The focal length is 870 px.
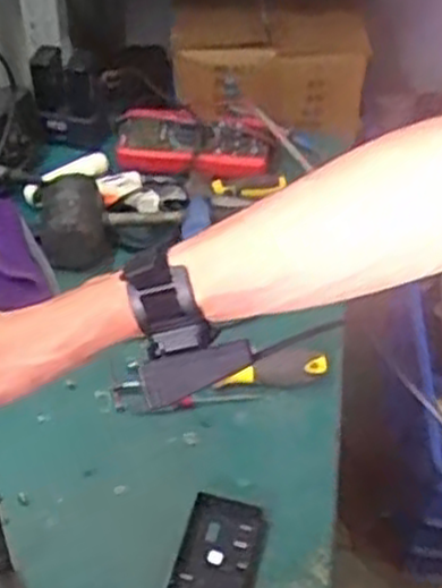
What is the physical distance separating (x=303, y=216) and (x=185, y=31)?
1179 millimetres

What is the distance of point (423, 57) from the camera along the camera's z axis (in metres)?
2.141

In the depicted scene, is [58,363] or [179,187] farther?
[179,187]

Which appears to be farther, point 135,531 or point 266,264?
point 135,531

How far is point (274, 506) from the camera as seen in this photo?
0.743 meters

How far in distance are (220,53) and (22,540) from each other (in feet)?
3.582

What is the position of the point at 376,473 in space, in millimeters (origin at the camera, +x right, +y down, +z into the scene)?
(289, 331, 1592)

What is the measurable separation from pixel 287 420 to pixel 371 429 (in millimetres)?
812

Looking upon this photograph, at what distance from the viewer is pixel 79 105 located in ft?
3.540

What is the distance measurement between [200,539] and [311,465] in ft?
0.413

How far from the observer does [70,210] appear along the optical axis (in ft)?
3.040

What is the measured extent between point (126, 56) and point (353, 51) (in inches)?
20.67

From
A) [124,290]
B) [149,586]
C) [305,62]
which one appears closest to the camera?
[124,290]

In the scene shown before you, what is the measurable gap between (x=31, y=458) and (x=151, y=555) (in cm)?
15.8

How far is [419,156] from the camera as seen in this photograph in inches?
18.67

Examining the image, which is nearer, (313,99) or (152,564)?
(152,564)

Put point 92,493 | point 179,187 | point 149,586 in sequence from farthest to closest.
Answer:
point 179,187
point 92,493
point 149,586

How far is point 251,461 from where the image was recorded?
77.7cm

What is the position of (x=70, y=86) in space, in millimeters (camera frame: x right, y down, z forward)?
(-179, -244, 1067)

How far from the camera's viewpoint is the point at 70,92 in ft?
3.512

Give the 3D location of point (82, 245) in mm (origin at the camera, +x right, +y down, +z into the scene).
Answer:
(-146, -50, 923)

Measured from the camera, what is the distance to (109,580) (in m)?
0.681

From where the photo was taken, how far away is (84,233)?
0.923 metres
